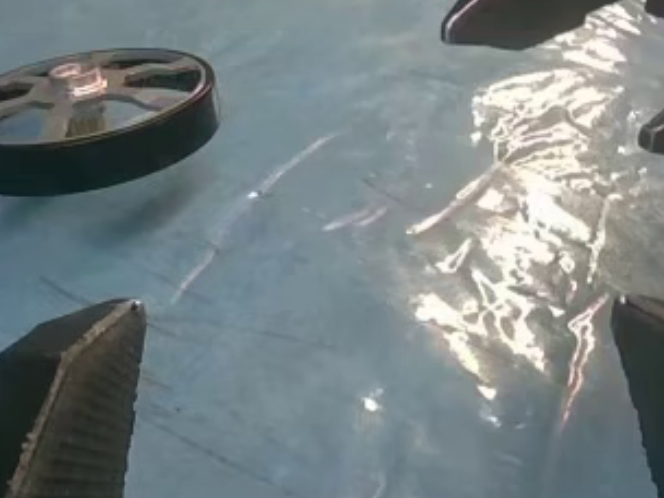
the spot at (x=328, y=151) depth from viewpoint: 31.6 centimetres.
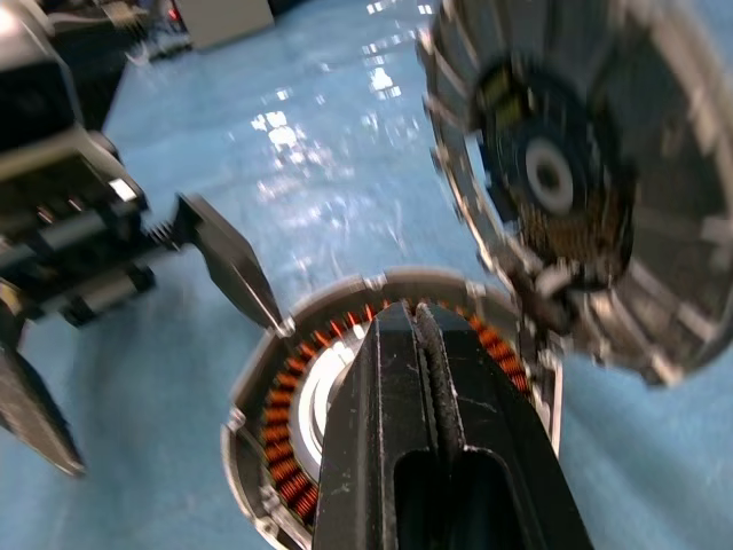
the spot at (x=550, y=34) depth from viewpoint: 7.4 centimetres.
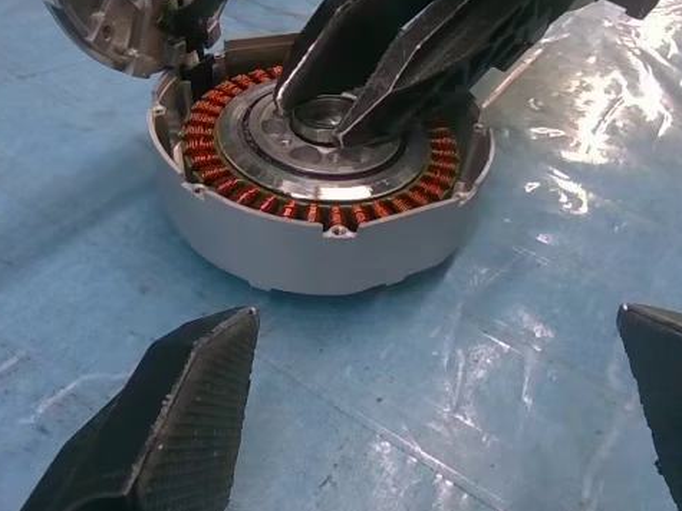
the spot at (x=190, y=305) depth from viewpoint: 14.6 centimetres.
